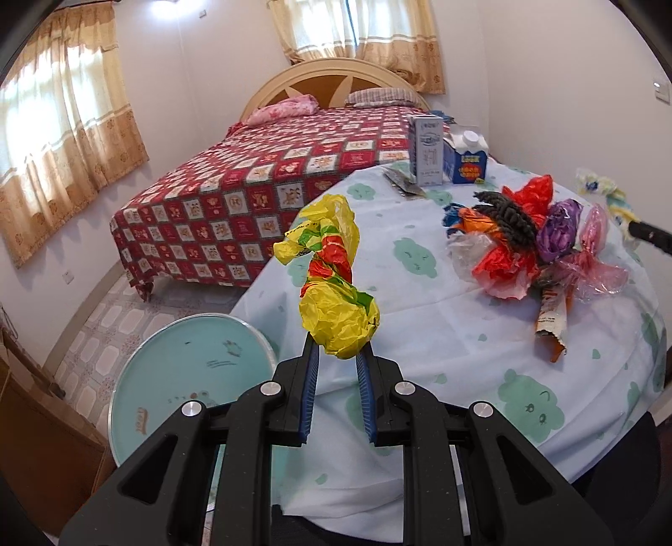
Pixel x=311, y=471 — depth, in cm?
approx. 17.2cm
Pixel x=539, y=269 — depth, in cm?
approx. 18.3cm
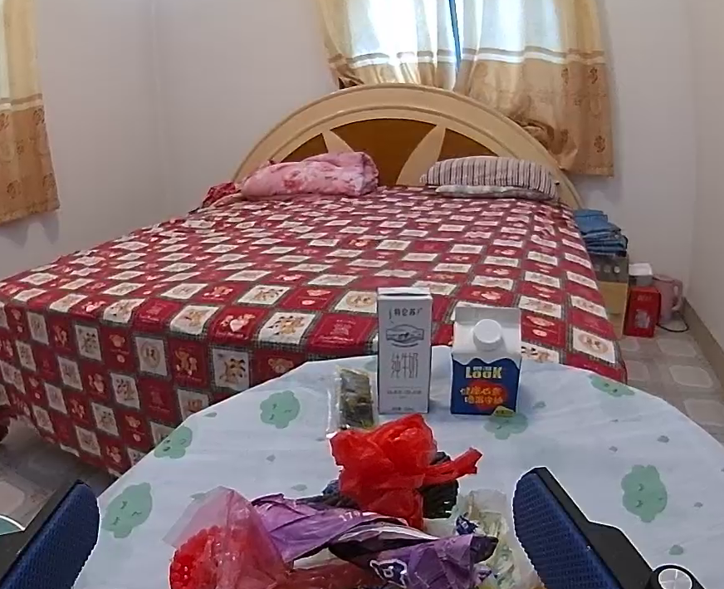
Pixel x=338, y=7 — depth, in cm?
approx. 252.3cm
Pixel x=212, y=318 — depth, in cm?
approx. 86.8cm
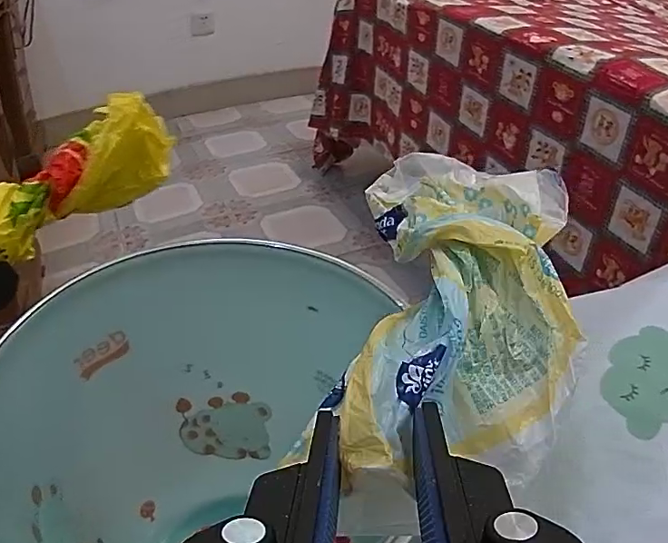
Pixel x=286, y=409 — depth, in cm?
approx. 36.7cm
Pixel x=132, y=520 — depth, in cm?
approx. 35.0cm
